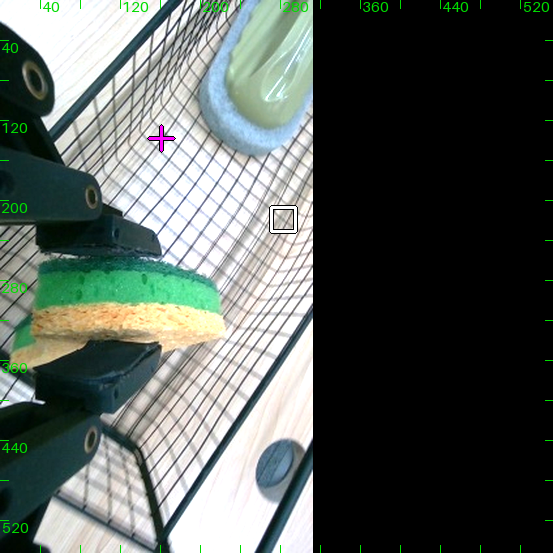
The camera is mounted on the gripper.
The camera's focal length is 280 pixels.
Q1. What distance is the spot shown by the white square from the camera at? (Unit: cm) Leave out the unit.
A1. 22.5

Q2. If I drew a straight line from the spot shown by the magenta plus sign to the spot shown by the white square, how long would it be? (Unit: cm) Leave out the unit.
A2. 11.4

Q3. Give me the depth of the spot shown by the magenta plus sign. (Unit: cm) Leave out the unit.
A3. 20.4

